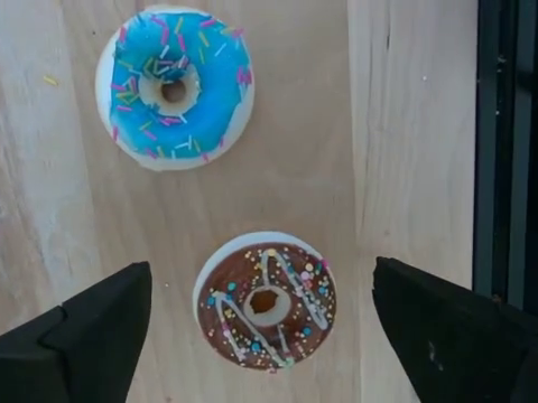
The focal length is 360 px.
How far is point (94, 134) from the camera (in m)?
0.126
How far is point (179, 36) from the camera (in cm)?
10.3
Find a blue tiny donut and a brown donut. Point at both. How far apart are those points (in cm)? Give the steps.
Blue tiny donut: at (174, 73), depth ≈ 10.9 cm
Brown donut: at (263, 320), depth ≈ 12.4 cm
Difference across the image ≈ 8.4 cm
Depth difference = 12.4 - 10.9 = 1.5 cm
Straight-line distance = √(difference across the image² + depth difference²) = √(8.4² + 1.5²) = 8.5 cm
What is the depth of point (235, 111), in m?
0.106
